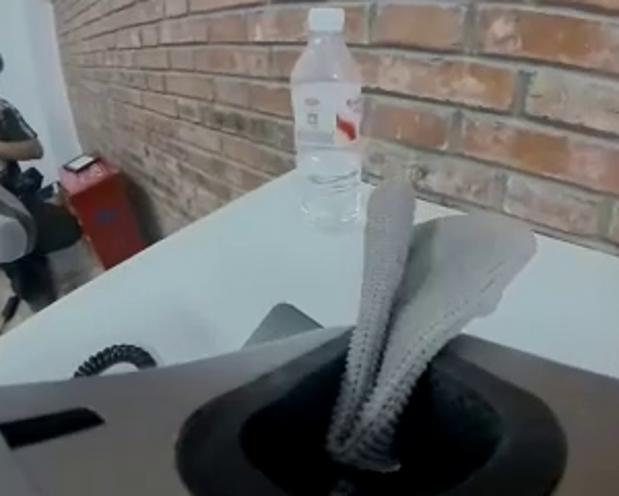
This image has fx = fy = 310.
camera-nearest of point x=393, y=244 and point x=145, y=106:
Point x=393, y=244
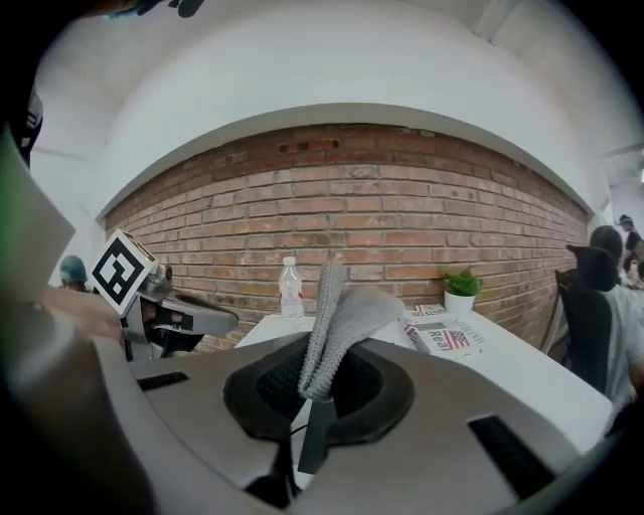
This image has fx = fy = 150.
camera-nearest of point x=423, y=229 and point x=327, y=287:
Point x=327, y=287
